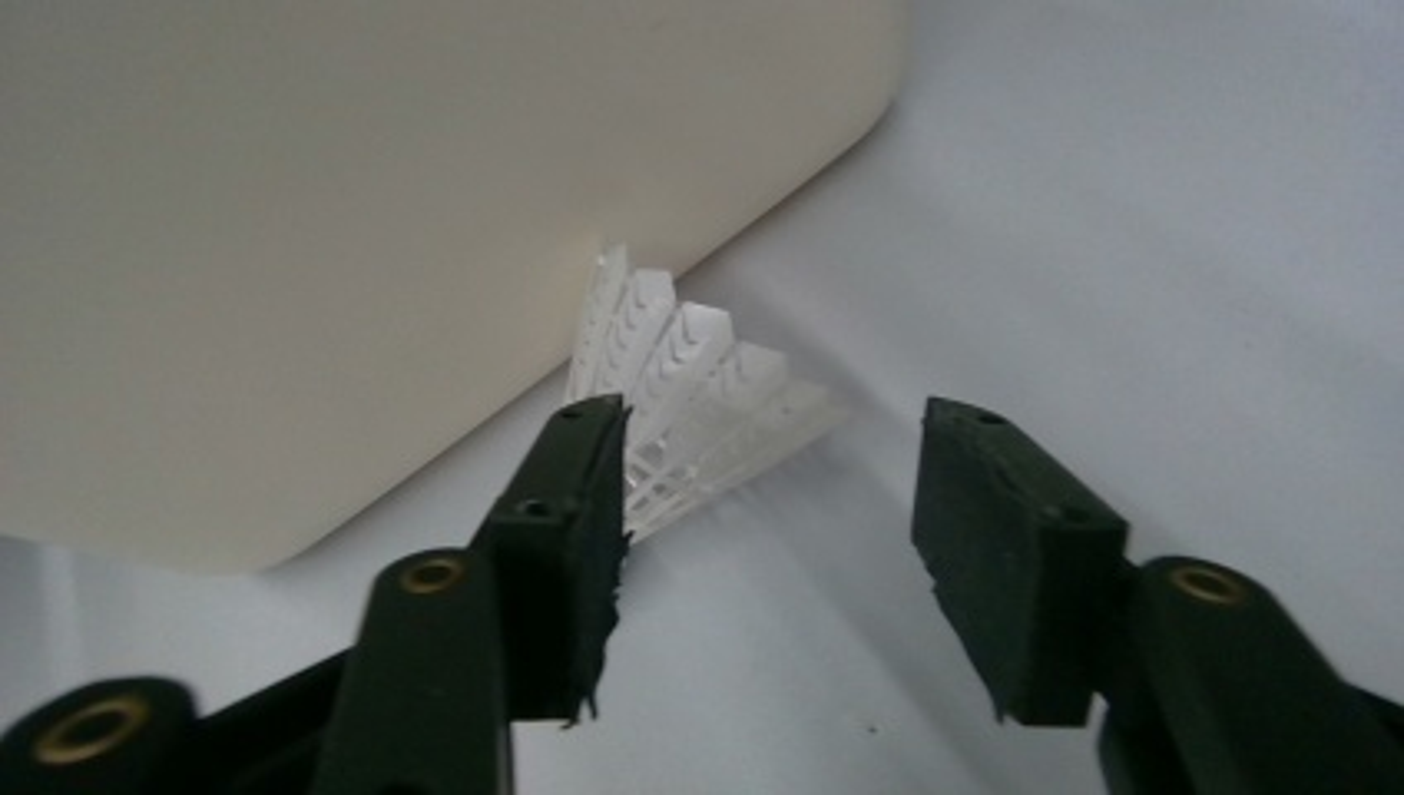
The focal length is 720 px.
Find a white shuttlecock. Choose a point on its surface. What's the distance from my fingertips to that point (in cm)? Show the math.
Where the fingertips would meet: at (757, 452), depth ≈ 11.2 cm
White shuttlecock: at (730, 415), depth ≈ 13.3 cm
Ahead = object depth - fingertip depth = 13.3 - 11.2 = 2.1 cm
Right of the fingertips ≈ -0.3 cm
Down from the fingertips ≈ -0.5 cm
Straight-line distance = √(ahead² + right² + down²) = √(2.1² + (-0.3)² + (-0.5)²) = 2.2 cm
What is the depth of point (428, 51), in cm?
11.1
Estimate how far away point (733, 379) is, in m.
0.125
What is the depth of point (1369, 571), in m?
0.133
